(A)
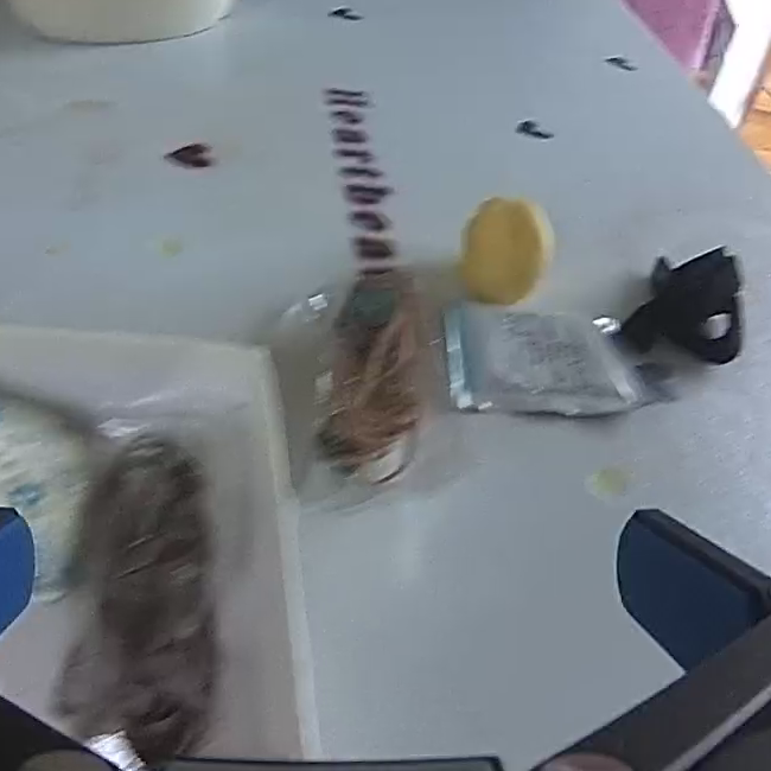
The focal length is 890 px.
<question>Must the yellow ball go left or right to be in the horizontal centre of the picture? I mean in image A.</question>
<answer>left</answer>
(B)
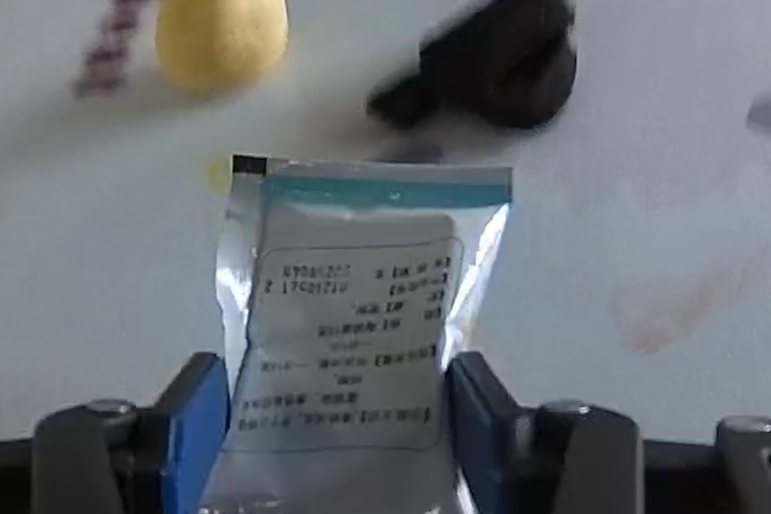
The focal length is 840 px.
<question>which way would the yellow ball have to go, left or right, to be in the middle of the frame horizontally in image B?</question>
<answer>right</answer>
